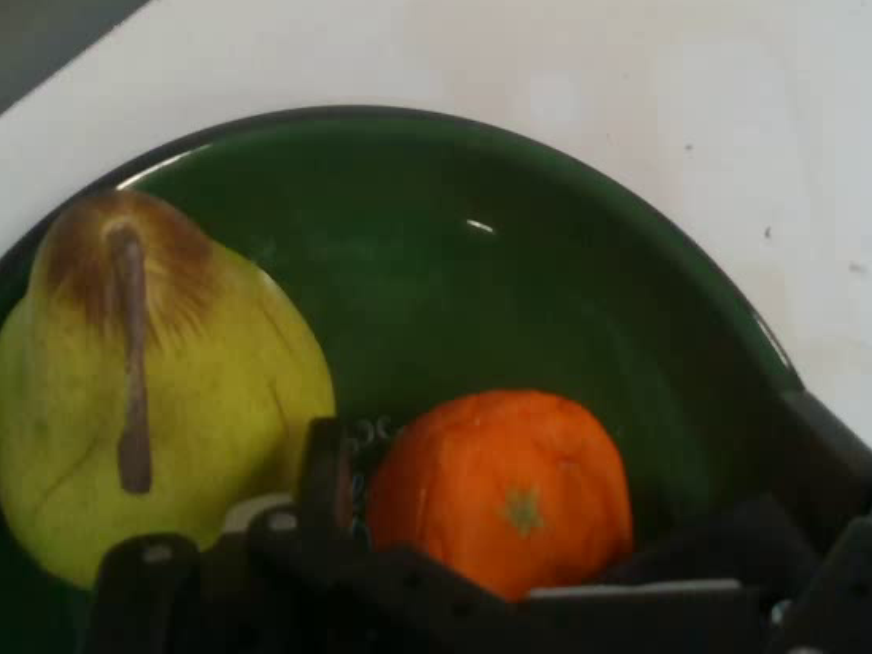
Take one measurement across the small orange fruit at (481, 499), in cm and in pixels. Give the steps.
Actual size ≈ 6.0 cm
Edges: (369, 528), (623, 464)
Size in the image = √((623 − 369)² + (528 − 464)²) = 262 px
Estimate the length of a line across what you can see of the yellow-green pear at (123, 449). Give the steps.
Actual size ≈ 7.2 cm
Edges: (58, 576), (228, 249)
Size in the image = √((228 − 58)² + (576 − 249)²) = 369 px
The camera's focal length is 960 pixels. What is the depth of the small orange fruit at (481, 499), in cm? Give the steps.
Distance = focal length × actual size ÷ size in the image = 960 × 6.0 ÷ 262 = 22.0 cm
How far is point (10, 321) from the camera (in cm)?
20.1
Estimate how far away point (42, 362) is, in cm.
17.2
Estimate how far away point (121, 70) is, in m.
0.287
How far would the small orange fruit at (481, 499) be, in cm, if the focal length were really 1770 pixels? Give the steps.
Distance = focal length × actual size ÷ size in the image = 1770 × 6.0 ÷ 262 = 40.5 cm
